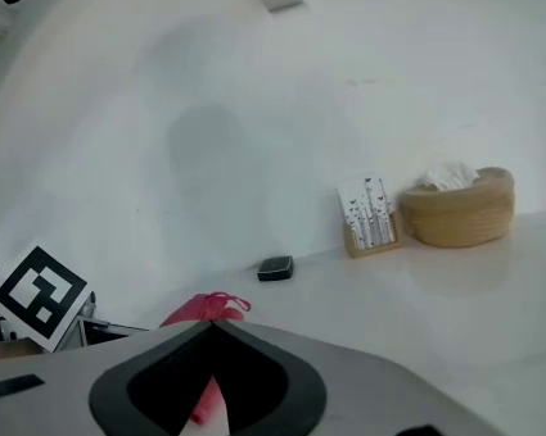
Q: Estimate the distance from the camera to pixel (45,184).
[1] 4.8 centimetres
[2] 19.5 centimetres
[3] 39.4 centimetres
[4] 9.7 centimetres
A: [3]
Q: What's the camera's distance to the red cloth at pixel (204,307)?
[1] 9.2 centimetres
[2] 31.4 centimetres
[3] 20.9 centimetres
[4] 13.9 centimetres
A: [3]
Q: For pixel (315,86) and pixel (99,219), whose distance to the camera is larger?
[1] pixel (99,219)
[2] pixel (315,86)
A: [1]
Q: need distance pixel (274,113) to the red cloth at pixel (204,307)
[1] 18.6 centimetres
[2] 36.2 centimetres
[3] 9.6 centimetres
A: [2]
Q: How much depth separates pixel (274,113) from pixel (149,237)?
[1] 9.1 centimetres
[2] 23.4 centimetres
[3] 5.7 centimetres
[4] 14.6 centimetres
A: [3]
Q: Range to pixel (118,246)?
[1] 43.2 centimetres
[2] 30.6 centimetres
A: [1]
Q: Let me know the depth of pixel (330,240).
[1] 41.2 centimetres
[2] 24.6 centimetres
[3] 69.0 centimetres
A: [1]
Q: If you stretched a string from pixel (315,86) straight to pixel (149,237), how long would it be?
[1] 51.1 centimetres
[2] 104.9 centimetres
[3] 215.1 centimetres
[4] 441.2 centimetres
A: [1]
